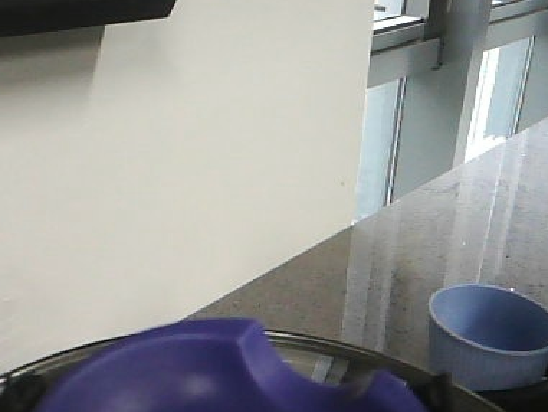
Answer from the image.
distant one of point [200, 25], point [45, 164] - point [200, 25]
point [200, 25] → point [394, 411] length - 54.3 centimetres
measured distance point [53, 36] to point [45, 164] - 9.0 centimetres
point [394, 411] compared to point [53, 36], nearer - point [394, 411]
